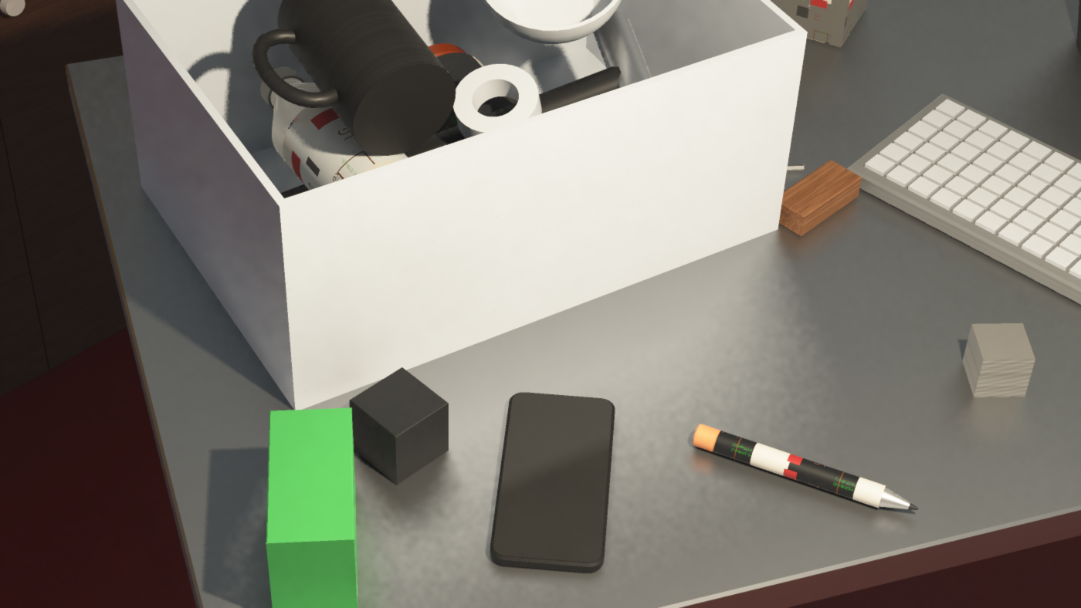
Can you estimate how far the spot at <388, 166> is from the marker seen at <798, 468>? About 1.0 ft.
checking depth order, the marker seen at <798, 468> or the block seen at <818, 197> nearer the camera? The marker.
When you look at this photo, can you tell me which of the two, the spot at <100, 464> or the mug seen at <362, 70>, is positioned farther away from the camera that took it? The spot at <100, 464>.
